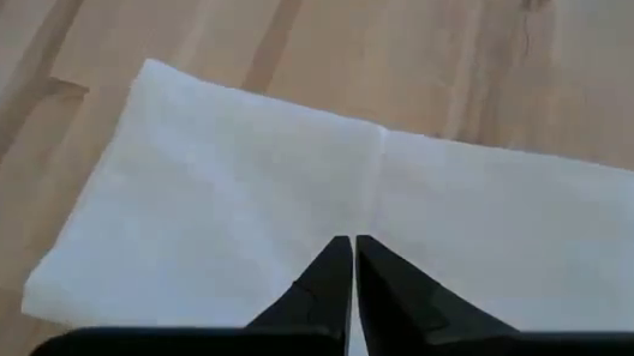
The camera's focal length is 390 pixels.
Less than 85 millimeters between the lens and point (309,72)? -> No
how far away is point (586,176) from the camera in this shot
(Unit: millimetres) No need to be exact. Tell me briefly. -> Point (586,176) is at a depth of 185 millimeters.
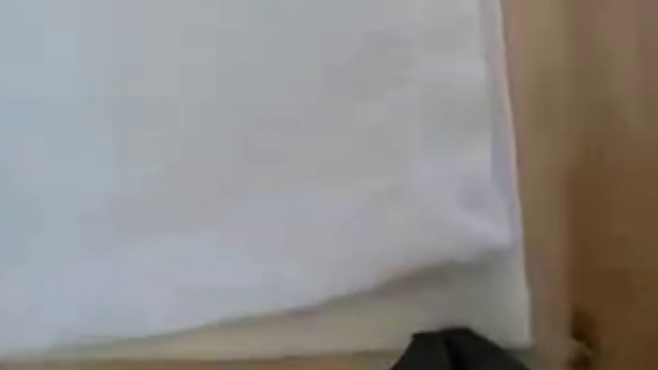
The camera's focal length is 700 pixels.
Less than 50 millimeters between the lens and point (551,203)? -> No
how far away is point (373,285) from the camera in this shot
(Unit: millimetres) No need to be exact. Tell me briefly. -> Point (373,285) is at a depth of 107 millimeters.
